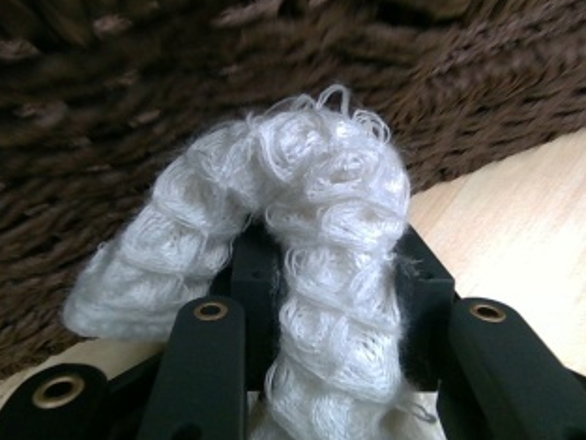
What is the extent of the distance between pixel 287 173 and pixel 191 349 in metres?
0.03

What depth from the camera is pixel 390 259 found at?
0.08 m

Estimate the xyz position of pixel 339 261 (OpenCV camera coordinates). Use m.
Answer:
(0.009, 0.008, 0.075)

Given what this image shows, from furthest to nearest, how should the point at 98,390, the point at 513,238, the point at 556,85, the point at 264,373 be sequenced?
the point at 513,238 → the point at 556,85 → the point at 264,373 → the point at 98,390

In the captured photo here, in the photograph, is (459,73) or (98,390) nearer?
(98,390)

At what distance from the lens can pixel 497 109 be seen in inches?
4.86

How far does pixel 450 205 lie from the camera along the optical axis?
163mm

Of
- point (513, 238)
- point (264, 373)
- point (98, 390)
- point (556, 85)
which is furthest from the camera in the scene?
point (513, 238)

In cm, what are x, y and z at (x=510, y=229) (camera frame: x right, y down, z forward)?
(8.5, 0.4, 16.0)

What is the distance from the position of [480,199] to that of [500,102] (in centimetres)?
5.5

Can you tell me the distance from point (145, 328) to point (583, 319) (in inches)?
5.87

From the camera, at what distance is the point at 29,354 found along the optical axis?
4.85 inches

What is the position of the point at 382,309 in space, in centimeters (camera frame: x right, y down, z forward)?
(1.7, 1.7, 7.5)

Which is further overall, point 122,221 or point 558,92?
point 558,92

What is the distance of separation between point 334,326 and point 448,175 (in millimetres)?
106

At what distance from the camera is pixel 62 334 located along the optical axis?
0.408 ft

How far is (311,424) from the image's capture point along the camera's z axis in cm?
7.3

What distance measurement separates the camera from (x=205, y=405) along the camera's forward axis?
0.05 m

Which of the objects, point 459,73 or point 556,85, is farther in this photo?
point 556,85

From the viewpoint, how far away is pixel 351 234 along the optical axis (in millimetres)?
74

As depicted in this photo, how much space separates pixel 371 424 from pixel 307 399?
0.042 ft

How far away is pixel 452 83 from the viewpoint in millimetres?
93

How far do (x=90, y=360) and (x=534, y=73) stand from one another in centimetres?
15.1
